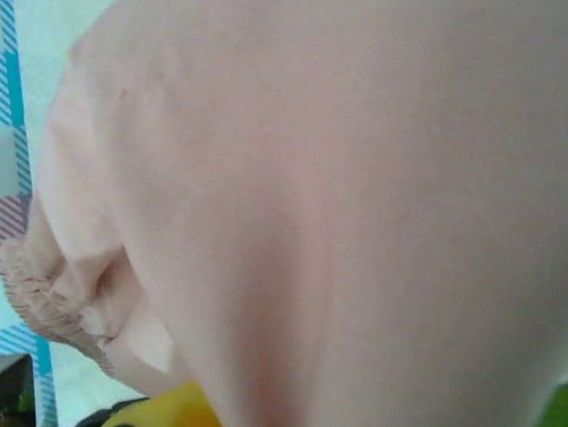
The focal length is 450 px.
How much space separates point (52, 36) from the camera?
399 millimetres

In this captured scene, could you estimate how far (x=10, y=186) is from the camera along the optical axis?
560mm

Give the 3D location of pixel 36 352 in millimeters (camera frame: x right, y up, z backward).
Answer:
(-344, -194, -614)

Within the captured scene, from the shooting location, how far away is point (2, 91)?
0.536 meters

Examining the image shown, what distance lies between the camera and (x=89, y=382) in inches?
18.24

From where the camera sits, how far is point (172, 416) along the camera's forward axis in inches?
2.72

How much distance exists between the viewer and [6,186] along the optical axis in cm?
55.5

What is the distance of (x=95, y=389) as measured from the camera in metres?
0.457

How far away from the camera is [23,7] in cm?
43.3

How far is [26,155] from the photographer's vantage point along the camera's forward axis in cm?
56.8

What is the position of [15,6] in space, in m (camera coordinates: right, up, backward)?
(-0.274, 0.211, -0.446)

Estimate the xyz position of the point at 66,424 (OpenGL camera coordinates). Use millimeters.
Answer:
(-266, -257, -539)
